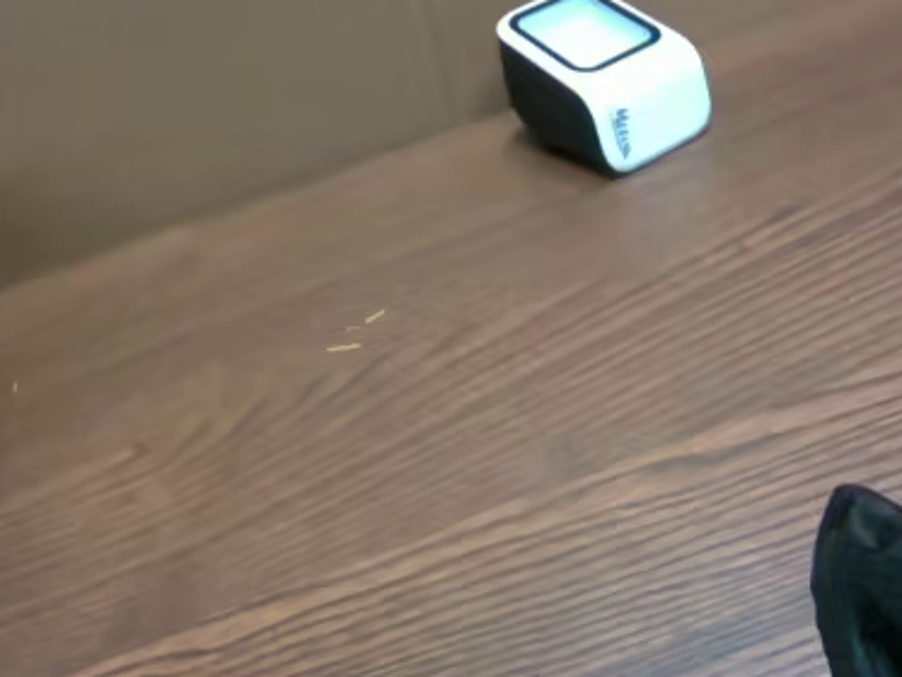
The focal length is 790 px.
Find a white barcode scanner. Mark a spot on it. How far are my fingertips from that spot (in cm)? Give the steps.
Where the fingertips would meet: at (381, 529), depth ~ 9.5 cm
White barcode scanner: at (603, 68), depth ~ 47.9 cm
Forward = object depth - fingertip depth = 47.9 - 9.5 = 38.4 cm
Right of the fingertips ~ 13.2 cm
Down from the fingertips ~ -14.5 cm
Distance = sqrt(forward**2 + right**2 + down**2) = sqrt(38.4**2 + 13.2**2 + (-14.5)**2) = 43.1 cm
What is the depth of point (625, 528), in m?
0.279
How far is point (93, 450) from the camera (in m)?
0.405
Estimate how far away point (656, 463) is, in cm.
30.0
